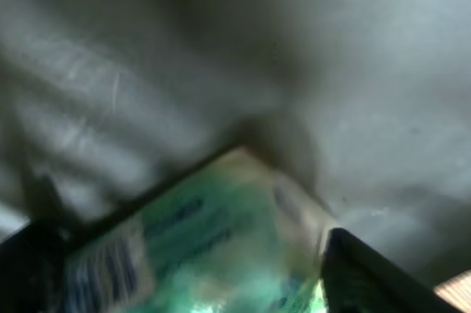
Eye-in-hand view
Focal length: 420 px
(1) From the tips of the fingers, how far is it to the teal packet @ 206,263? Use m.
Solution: 0.024m
